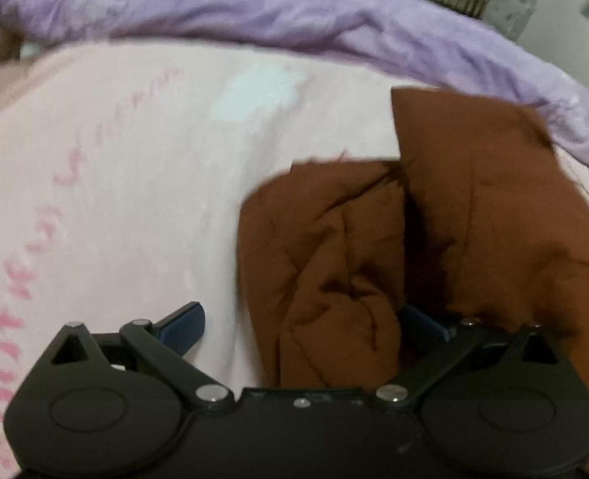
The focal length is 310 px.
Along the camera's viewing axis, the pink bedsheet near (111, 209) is 180 millimetres out.
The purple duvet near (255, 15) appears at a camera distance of 354 millimetres.
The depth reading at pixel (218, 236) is 185 millimetres.
